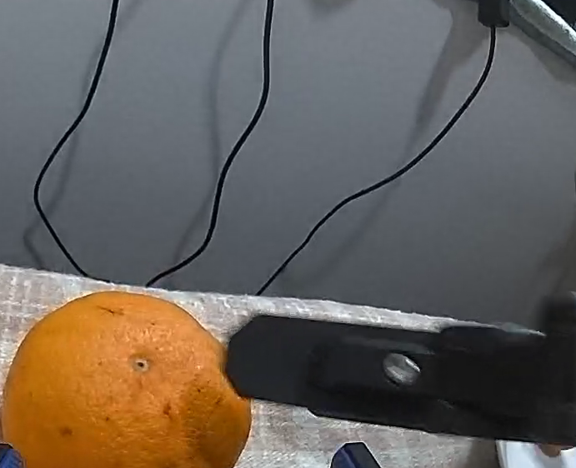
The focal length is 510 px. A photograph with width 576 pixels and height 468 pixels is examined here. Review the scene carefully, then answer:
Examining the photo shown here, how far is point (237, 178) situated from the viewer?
1.361ft

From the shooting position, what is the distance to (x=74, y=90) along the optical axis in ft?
1.050

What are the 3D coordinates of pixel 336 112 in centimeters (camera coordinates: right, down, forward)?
(4.0, -9.5, 39.1)

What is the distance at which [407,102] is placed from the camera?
39.9cm

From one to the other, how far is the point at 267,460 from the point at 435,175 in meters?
0.350

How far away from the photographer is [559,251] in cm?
60.9

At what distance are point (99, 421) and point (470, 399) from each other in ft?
0.278

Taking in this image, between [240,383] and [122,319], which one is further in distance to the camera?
[122,319]

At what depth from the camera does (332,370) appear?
3.57 inches

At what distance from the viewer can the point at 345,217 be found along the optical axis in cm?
47.9

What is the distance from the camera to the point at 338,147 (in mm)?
417

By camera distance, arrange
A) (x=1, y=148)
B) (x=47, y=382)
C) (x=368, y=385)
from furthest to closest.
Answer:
(x=1, y=148) → (x=47, y=382) → (x=368, y=385)

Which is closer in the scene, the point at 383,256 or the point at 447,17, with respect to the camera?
the point at 447,17

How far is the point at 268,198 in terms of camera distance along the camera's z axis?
1.442ft

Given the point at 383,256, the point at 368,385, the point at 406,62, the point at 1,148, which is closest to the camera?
the point at 368,385

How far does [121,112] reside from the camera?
0.344 metres

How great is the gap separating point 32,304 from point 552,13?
43.0cm

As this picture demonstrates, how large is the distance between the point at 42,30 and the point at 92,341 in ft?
0.820

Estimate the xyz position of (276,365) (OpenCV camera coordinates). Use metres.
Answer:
(-0.002, 0.026, 0.099)

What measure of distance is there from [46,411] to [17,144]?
28.4 centimetres

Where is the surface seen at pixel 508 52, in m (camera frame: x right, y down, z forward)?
(0.187, -0.153, 0.381)

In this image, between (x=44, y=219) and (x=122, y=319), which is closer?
(x=122, y=319)
